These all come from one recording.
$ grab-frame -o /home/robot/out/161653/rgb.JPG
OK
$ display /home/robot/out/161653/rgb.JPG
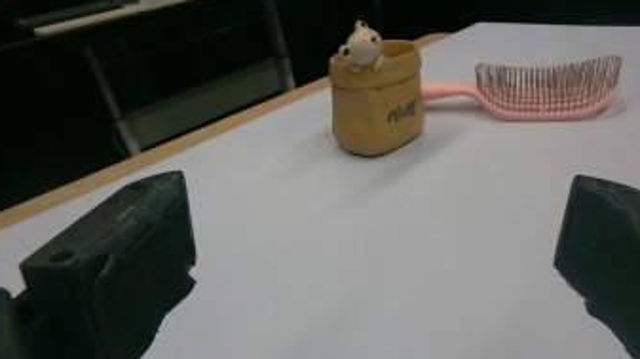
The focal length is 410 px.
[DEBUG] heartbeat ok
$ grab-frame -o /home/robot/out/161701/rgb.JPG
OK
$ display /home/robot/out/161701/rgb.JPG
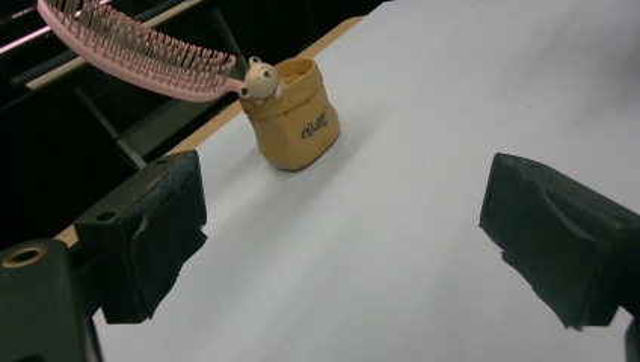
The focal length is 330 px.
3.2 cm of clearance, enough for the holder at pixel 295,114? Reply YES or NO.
NO.
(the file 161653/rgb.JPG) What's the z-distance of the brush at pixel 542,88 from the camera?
37.3 cm.
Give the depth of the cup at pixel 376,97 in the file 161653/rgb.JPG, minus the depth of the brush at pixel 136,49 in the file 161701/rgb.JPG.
11.1 cm.
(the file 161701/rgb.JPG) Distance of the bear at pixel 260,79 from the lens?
25.2 cm.
